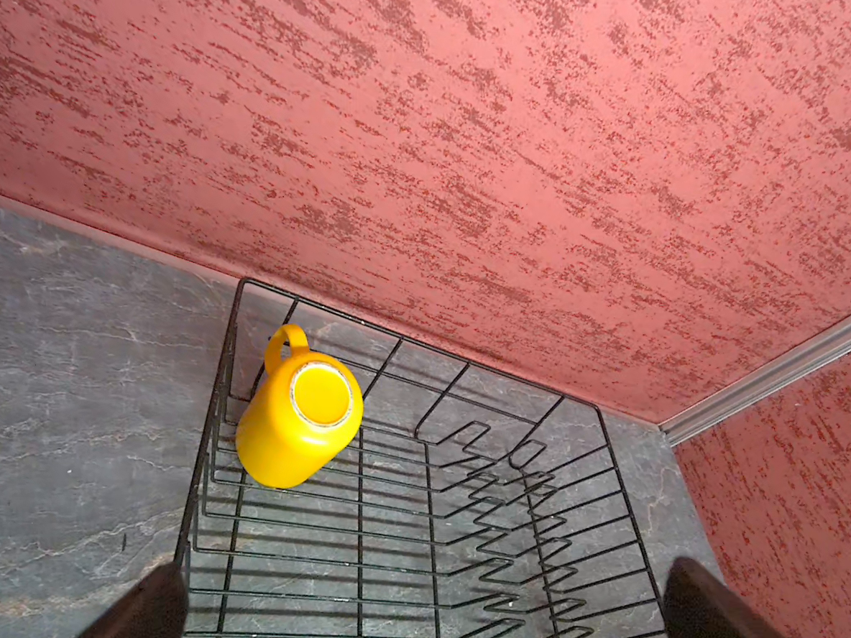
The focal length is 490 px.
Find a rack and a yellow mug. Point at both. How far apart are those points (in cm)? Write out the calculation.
Rack: at (427, 597), depth: about 46.3 cm
Yellow mug: at (302, 417), depth: about 35.6 cm
Gap in the image plane: about 20.4 cm
Depth gap = 46.3 - 35.6 = 10.7 cm
Distance = sqrt(gap in the image plane^2 + depth gap^2) = sqrt(20.4^2 + 10.7^2) = 23.0 cm
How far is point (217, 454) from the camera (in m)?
0.430
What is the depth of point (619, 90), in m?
0.434
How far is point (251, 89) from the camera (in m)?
0.414
